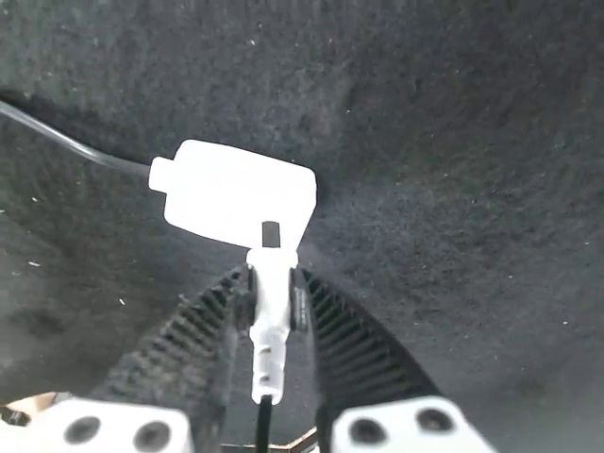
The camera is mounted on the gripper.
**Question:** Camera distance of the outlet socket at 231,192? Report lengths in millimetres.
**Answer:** Approx. 141 mm.

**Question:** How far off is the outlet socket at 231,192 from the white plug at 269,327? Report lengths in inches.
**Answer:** Approx. 1.8 in.

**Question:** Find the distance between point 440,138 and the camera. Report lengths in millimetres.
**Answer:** Approx. 148 mm.

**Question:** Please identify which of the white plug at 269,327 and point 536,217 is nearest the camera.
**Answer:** The white plug at 269,327.

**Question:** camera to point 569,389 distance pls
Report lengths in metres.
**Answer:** Approx. 0.238 m.

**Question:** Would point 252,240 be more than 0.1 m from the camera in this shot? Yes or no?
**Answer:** Yes.

